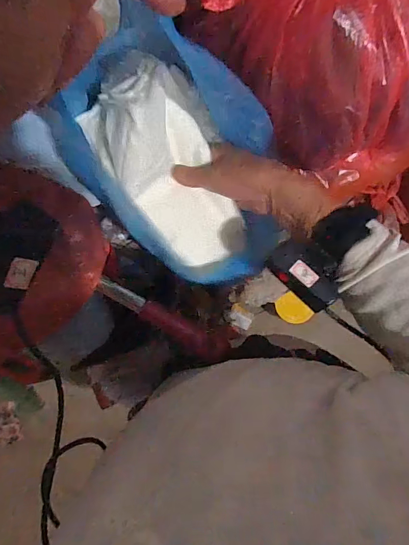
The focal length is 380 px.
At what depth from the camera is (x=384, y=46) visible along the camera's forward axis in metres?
0.327

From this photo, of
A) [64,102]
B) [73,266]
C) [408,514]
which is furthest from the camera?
[73,266]

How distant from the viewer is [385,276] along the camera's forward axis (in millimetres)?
334

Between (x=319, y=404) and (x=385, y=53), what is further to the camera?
(x=385, y=53)

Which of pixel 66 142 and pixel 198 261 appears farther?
pixel 198 261

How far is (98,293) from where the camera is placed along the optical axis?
0.423 m

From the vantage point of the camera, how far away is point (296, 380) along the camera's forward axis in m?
0.307

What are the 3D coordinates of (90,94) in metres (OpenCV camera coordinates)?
(-0.110, -0.170, 0.366)

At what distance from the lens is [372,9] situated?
12.53 inches

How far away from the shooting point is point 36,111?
34.7 cm

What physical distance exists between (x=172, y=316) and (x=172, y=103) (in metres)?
0.226

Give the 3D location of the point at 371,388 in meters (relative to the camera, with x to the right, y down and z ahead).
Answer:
(0.123, 0.086, 0.282)

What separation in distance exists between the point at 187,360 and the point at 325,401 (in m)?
0.187

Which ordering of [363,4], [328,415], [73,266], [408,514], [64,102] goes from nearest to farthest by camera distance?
[408,514], [328,415], [363,4], [64,102], [73,266]

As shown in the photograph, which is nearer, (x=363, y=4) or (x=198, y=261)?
(x=363, y=4)

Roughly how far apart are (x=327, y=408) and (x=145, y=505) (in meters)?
0.130

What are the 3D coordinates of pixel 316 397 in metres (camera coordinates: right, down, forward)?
(0.081, 0.090, 0.275)

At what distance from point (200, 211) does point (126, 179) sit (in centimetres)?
9.5

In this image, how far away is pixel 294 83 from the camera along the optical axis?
370 mm

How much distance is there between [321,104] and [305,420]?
0.958 feet

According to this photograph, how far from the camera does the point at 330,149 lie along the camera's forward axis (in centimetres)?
40.1

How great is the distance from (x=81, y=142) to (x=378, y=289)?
31.9 cm

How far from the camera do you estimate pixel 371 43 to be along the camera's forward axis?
324mm
